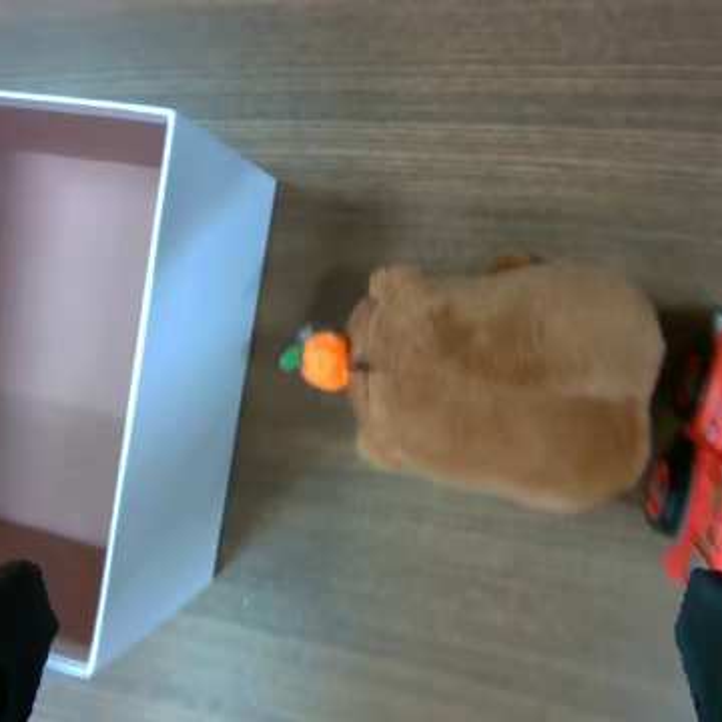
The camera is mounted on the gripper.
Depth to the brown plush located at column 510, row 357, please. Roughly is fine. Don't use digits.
Nineteen centimetres
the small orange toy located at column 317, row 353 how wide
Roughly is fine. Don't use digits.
Two centimetres
